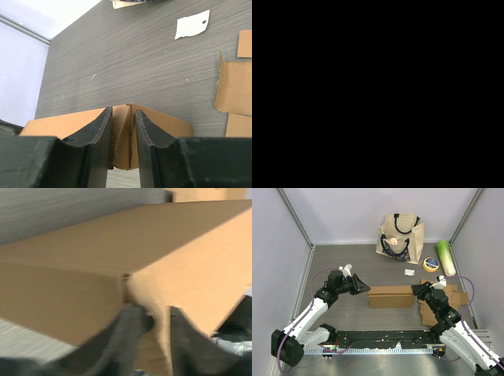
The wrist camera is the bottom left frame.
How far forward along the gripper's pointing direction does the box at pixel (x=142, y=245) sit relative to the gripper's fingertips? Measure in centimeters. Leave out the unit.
5.8
